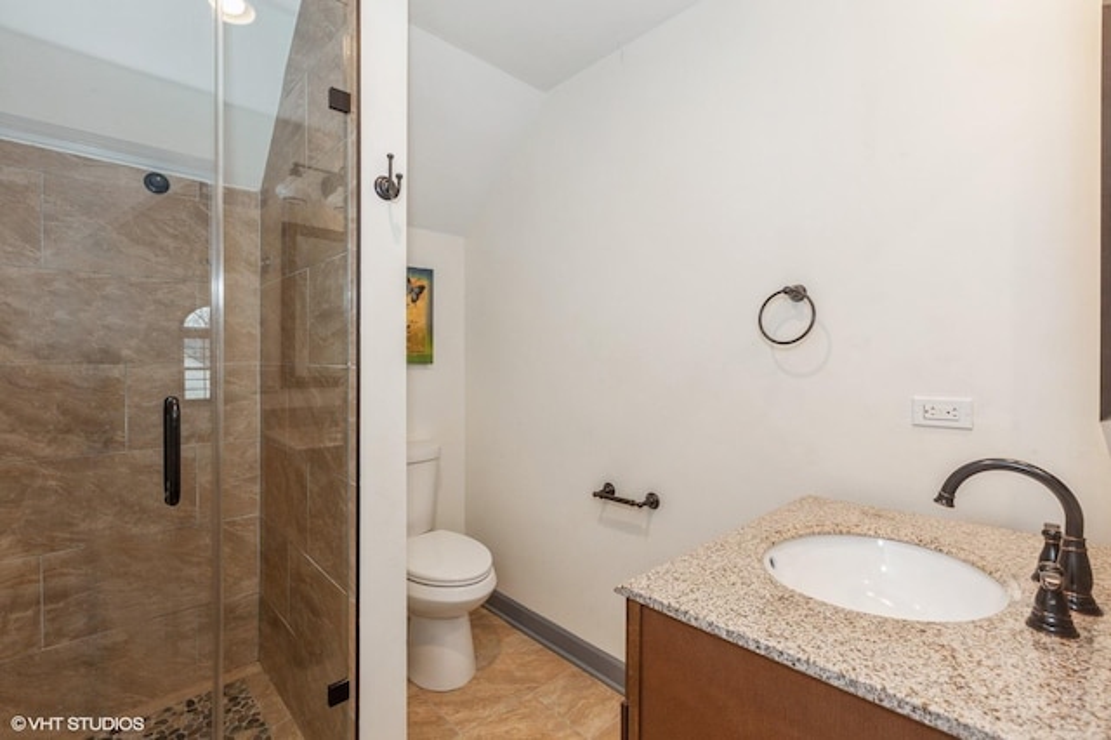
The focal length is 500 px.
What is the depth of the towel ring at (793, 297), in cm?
144.2
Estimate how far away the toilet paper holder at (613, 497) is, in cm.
186.9
